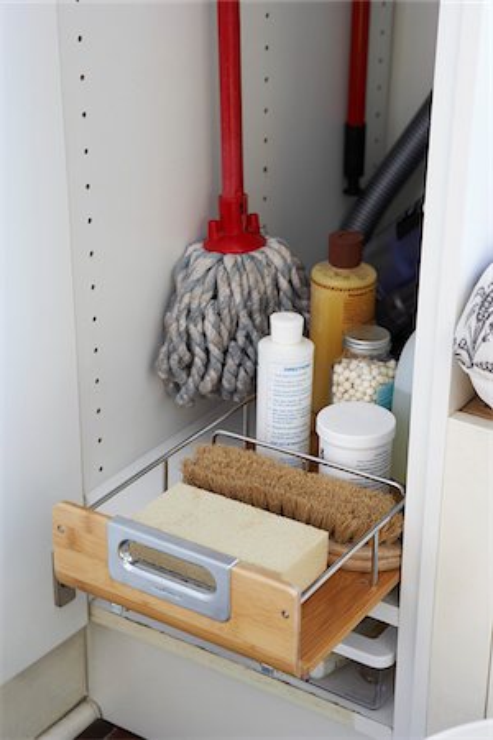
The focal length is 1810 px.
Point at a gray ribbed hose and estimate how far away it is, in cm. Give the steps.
Position in the image: (391, 175)
Edge pixels: (355, 231), (431, 94)
Apparent span = sqrt((431 - 355)^2 + (231 - 94)^2) = 157 px
Actual span: about 18.6 cm
Distance from the camera = focal length * actual span / apparent span = 1810 * 18.6 / 157 = 214.4 cm
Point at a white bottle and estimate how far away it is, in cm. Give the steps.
Position in the image: (285, 385)
Edge pixels: (285, 311), (285, 461)
Apparent span = 461 - 311 = 150 px
Actual span: about 14.8 cm
Distance from the camera = focal length * actual span / apparent span = 1810 * 14.8 / 150 = 178.6 cm
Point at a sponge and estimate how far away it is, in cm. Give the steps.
Position in the image: (240, 531)
Edge pixels: (152, 502), (326, 561)
Apparent span = sqrt((326 - 152)^2 + (561 - 502)^2) = 184 px
Actual span: about 16.9 cm
Distance from the camera = focal length * actual span / apparent span = 1810 * 16.9 / 184 = 166.2 cm
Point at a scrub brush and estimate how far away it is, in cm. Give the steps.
Position in the image: (293, 492)
Edge pixels: (186, 459), (401, 527)
Apparent span = sqrt((401 - 186)^2 + (527 - 459)^2) = 225 px
Actual span: about 21.4 cm
Distance from the camera = focal length * actual span / apparent span = 1810 * 21.4 / 225 = 172.2 cm
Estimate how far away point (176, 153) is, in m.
1.886
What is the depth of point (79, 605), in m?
1.915
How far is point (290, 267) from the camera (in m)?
1.943
